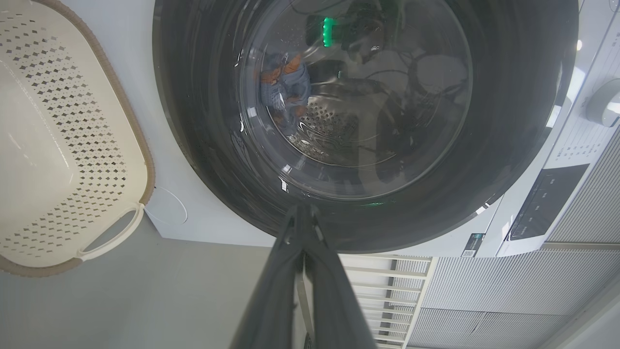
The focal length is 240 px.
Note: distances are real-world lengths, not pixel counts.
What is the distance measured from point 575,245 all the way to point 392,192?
2.342ft

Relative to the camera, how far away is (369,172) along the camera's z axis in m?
0.371

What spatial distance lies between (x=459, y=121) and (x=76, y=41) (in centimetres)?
47.1

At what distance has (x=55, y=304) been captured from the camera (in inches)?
12.82

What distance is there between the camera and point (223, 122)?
0.989 feet

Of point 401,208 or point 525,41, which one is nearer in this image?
point 525,41

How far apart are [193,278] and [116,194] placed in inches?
15.92

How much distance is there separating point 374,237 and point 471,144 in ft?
0.603

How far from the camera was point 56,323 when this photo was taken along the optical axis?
0.325m

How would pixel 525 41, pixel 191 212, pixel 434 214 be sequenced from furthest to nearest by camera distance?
pixel 191 212 → pixel 434 214 → pixel 525 41

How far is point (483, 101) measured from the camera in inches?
10.28

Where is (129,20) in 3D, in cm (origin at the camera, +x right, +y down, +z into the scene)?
(-21.8, -17.6, 27.0)

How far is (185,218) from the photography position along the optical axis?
45.9cm

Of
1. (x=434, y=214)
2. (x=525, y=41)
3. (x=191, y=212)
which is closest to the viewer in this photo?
(x=525, y=41)

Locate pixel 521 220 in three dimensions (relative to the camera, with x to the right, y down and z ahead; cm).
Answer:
(33.2, 8.4, 36.3)

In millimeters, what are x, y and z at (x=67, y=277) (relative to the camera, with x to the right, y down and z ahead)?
(-378, 171, 344)

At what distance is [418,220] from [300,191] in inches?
7.01

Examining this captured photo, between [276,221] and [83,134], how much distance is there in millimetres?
316

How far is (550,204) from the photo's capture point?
13.47 inches

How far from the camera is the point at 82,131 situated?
0.334 meters

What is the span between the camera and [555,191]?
33.0 centimetres

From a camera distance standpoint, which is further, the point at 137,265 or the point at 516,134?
the point at 137,265
